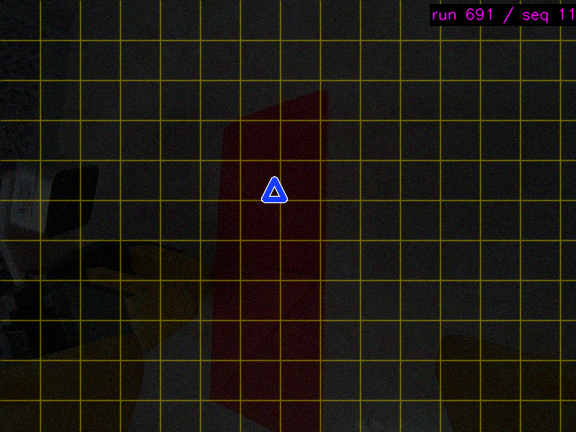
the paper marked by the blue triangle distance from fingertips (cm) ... 14
